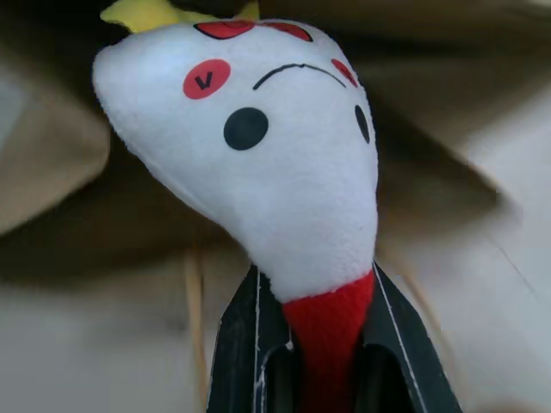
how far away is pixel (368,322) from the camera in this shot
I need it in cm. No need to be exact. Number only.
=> 6
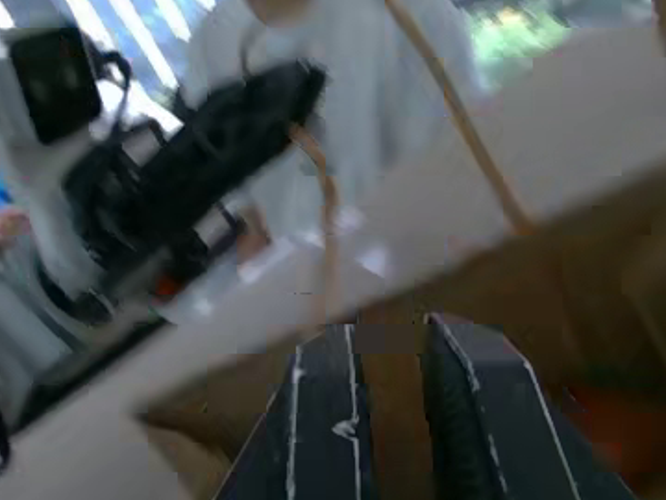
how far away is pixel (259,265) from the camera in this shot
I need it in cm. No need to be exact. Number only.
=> 69
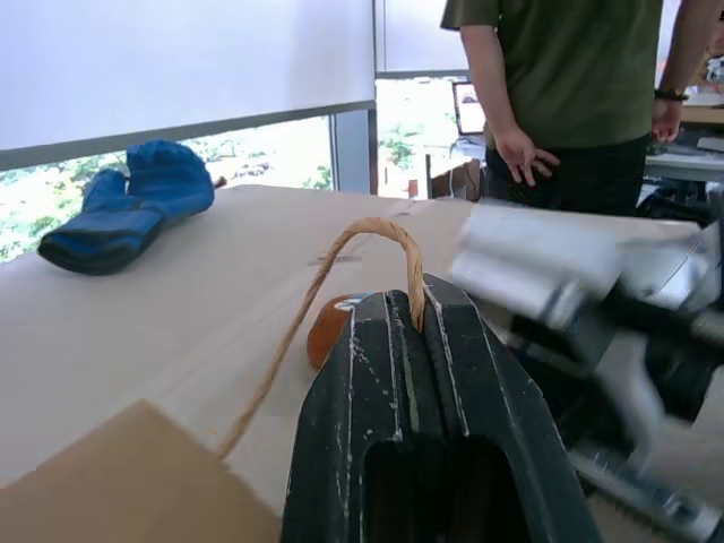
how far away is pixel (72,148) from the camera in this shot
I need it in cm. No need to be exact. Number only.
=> 73
